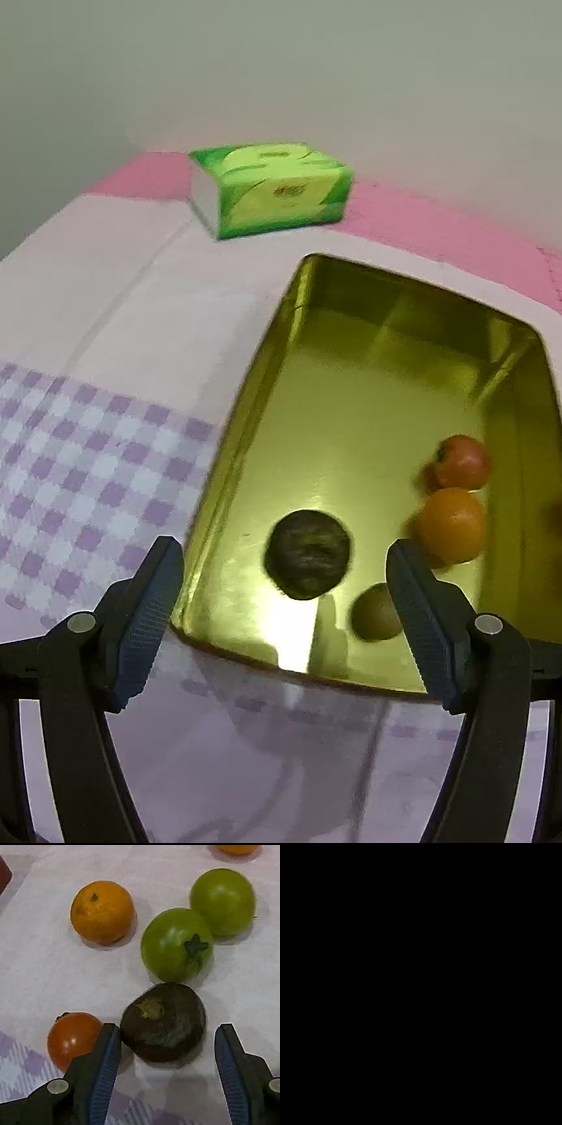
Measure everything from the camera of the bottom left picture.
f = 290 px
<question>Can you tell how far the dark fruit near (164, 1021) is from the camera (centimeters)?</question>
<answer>10.7cm</answer>
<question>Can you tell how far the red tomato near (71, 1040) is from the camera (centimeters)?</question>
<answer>11.7cm</answer>
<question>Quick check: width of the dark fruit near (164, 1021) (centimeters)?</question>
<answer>3.5cm</answer>
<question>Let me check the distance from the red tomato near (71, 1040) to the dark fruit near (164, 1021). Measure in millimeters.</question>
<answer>43mm</answer>
